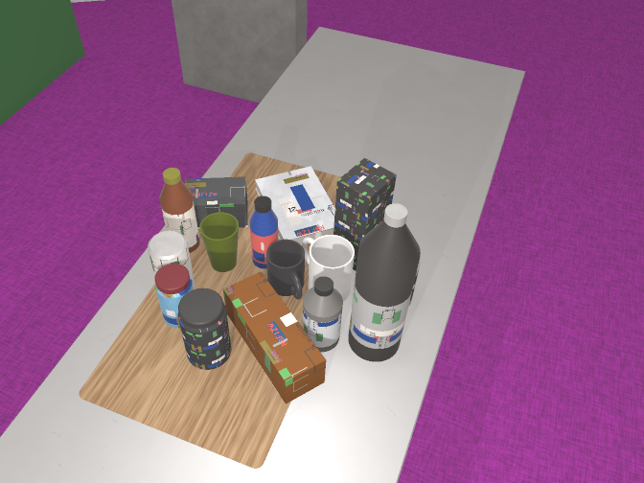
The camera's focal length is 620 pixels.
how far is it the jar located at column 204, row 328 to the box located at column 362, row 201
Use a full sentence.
The segment joining the jar located at column 204, row 328 and the box located at column 362, row 201 has a length of 33.1cm.
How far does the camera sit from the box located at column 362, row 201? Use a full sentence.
The z-distance from the camera to the box located at column 362, row 201 is 103.7cm.
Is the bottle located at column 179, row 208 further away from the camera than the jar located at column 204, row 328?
yes
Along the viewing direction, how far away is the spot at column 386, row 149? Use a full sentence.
Relative to the camera, the spot at column 386, row 149 sits at a depth of 141.1cm.
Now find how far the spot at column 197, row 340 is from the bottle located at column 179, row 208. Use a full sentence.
The distance separating the bottle located at column 179, row 208 and the spot at column 197, row 340 is roughly 26.4cm.
